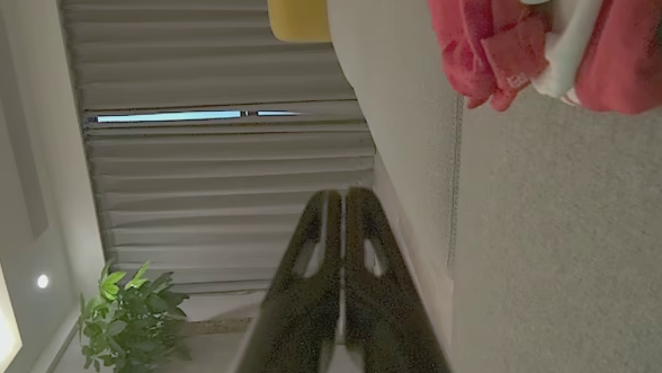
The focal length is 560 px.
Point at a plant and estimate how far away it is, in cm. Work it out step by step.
Position in the image: (134, 312)
Edge pixels: (84, 340), (179, 328)
Size in the image = √((179 − 84)² + (340 − 328)²) = 96 px
True size ≈ 56.5 cm
Depth = focal length × true size / size in the image = 560 × 56.5 / 96 = 329.6 cm
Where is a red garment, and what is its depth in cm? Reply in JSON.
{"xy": [624, 73], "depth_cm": 16.7}
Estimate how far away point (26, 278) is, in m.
3.624
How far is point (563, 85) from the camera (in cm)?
18.7
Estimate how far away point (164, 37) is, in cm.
363.9
